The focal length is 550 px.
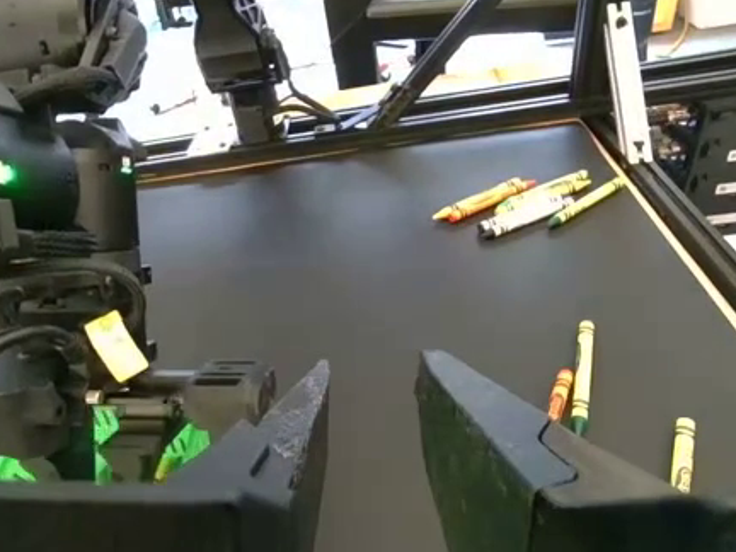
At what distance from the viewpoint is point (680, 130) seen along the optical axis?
0.644 metres

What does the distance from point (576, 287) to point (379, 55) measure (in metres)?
0.660

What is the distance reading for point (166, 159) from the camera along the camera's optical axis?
624 mm

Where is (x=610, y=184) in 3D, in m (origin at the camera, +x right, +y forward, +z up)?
(0.207, 0.499, 0.078)

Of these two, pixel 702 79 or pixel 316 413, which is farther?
pixel 702 79

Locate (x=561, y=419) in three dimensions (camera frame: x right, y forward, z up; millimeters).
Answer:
(111, 333, -84)

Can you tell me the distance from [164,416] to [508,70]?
0.660 m

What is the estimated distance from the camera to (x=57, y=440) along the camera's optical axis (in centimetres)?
19.3

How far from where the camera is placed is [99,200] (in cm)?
23.0

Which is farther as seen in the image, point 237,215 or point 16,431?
point 237,215

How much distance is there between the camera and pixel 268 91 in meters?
0.603

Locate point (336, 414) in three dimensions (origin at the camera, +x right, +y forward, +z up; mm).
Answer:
(-21, 351, -88)

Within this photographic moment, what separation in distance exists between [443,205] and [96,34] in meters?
0.355

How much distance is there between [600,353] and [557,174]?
221mm

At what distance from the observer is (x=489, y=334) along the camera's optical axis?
1.284ft

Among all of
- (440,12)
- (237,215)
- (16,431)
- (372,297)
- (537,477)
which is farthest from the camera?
(440,12)

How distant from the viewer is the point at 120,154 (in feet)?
0.785

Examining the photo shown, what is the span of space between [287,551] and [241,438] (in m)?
0.014

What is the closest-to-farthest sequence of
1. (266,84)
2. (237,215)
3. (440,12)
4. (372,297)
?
1. (372,297)
2. (237,215)
3. (266,84)
4. (440,12)

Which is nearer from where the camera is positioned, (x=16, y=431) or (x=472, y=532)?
(x=472, y=532)

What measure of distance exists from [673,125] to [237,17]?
49.0 centimetres

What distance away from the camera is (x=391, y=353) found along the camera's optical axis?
15.20 inches

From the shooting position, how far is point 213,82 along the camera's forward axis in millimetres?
587
